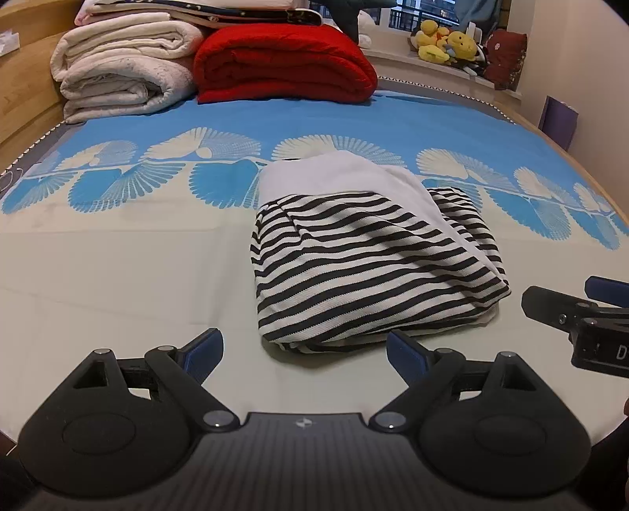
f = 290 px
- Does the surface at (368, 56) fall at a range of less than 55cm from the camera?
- No.
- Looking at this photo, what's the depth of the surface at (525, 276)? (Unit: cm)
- Approximately 38.0cm.
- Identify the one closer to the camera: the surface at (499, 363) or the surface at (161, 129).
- The surface at (499, 363).
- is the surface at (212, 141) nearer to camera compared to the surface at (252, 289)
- No.
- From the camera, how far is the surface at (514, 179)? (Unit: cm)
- Approximately 61.3cm.
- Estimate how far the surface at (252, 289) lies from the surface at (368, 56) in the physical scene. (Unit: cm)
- Approximately 132.8cm.
